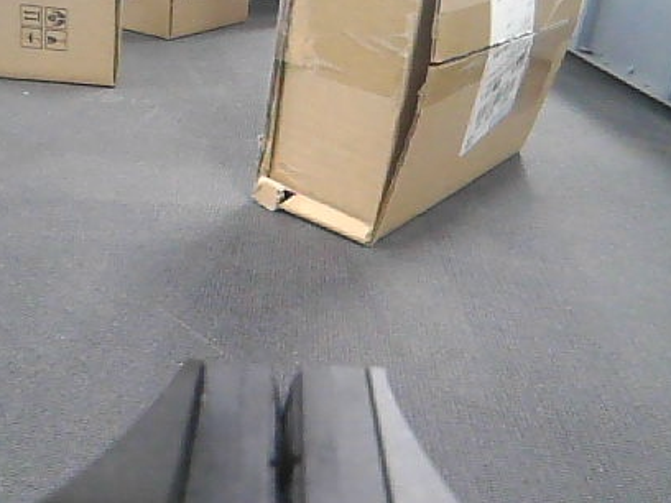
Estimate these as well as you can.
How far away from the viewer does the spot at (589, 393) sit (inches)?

It's roughly 16.0 inches from the lens.

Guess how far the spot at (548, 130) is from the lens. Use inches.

That's 30.6 inches.

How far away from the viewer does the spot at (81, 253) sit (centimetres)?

It's 45.2 centimetres away.

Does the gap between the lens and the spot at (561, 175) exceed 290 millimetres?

Yes.

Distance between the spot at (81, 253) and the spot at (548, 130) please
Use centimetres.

Close to 48.5 centimetres.

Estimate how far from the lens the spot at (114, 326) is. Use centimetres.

Estimated at 39.1 centimetres.

